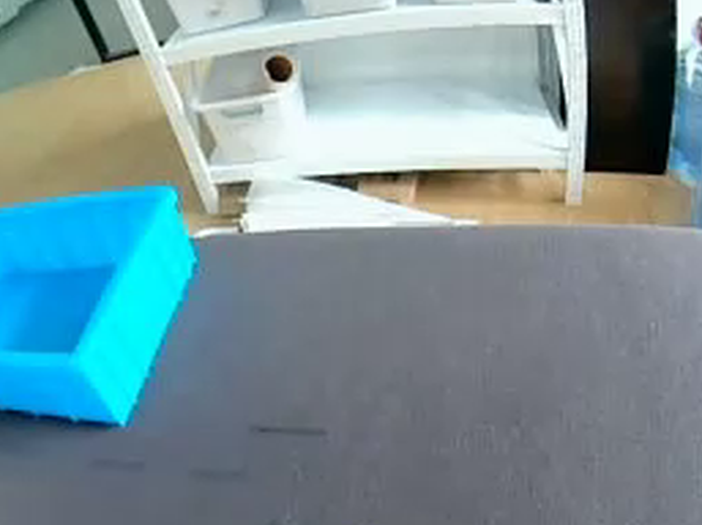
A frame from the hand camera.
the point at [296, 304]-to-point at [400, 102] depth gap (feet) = 5
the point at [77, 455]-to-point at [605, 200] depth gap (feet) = 4
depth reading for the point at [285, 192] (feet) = 5
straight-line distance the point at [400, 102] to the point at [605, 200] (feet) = 2
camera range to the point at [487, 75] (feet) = 6
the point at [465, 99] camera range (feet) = 6
